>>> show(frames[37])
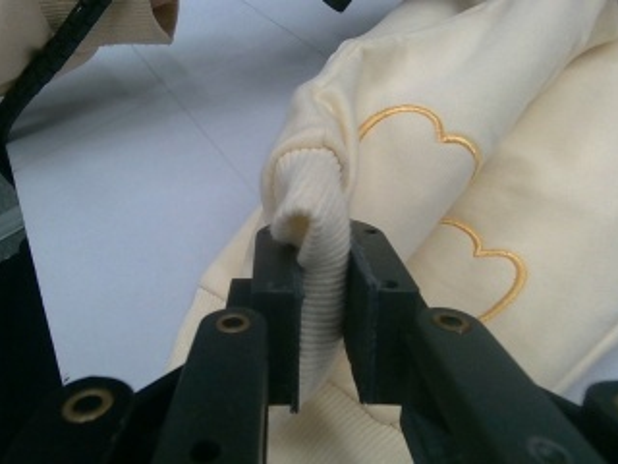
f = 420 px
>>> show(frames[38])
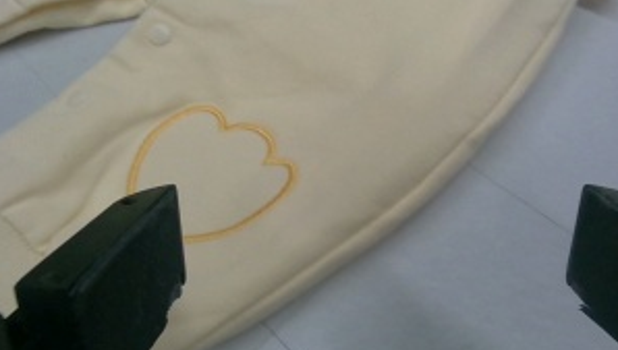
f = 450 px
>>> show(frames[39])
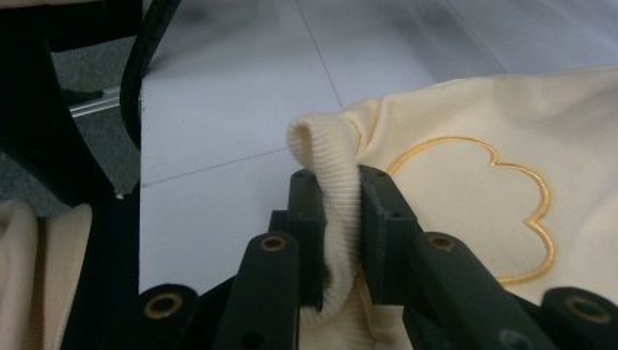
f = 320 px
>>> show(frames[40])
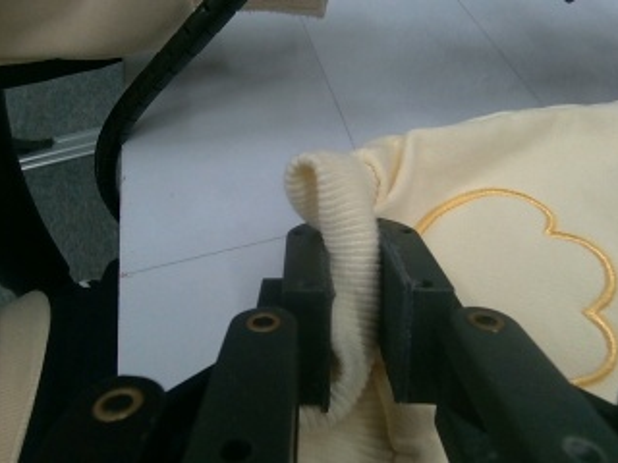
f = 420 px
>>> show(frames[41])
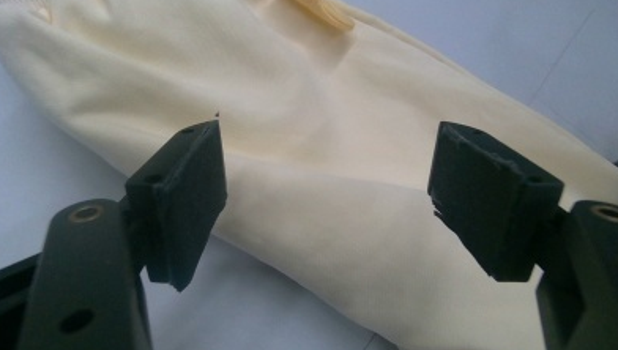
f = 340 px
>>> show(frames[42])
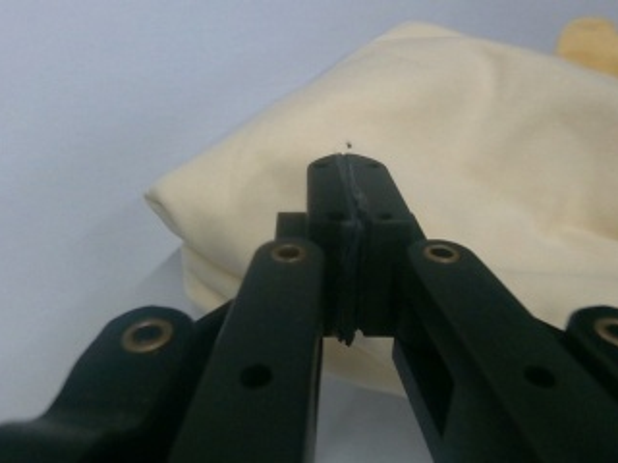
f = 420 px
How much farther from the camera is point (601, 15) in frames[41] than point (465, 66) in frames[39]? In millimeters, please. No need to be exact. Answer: 164 mm
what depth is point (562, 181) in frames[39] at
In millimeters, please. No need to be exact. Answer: 137 mm
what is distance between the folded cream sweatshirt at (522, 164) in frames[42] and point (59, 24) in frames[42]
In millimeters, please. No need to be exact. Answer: 223 mm
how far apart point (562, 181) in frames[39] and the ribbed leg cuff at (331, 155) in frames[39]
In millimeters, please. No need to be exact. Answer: 113 mm
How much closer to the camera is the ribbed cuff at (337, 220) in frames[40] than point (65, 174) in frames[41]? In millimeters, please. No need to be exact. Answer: 49 mm
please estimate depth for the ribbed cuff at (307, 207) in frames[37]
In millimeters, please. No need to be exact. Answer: 91 mm
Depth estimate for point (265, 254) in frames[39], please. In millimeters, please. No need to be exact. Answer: 65 mm
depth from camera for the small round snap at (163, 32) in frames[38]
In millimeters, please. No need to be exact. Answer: 192 mm
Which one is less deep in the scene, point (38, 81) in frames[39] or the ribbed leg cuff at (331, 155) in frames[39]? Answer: the ribbed leg cuff at (331, 155) in frames[39]
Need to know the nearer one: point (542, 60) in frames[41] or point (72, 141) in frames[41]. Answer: point (72, 141) in frames[41]
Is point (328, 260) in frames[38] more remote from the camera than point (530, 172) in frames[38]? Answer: no
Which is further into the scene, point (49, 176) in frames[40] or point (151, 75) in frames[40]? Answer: point (49, 176) in frames[40]
